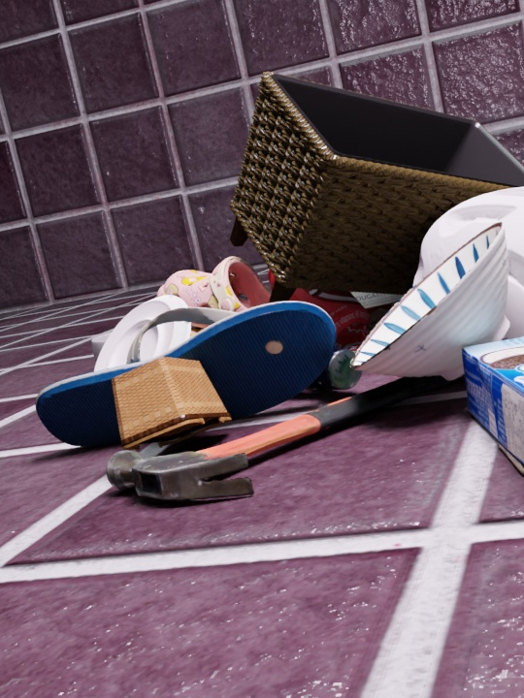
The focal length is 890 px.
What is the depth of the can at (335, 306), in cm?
110.6
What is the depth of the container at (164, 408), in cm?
75.6
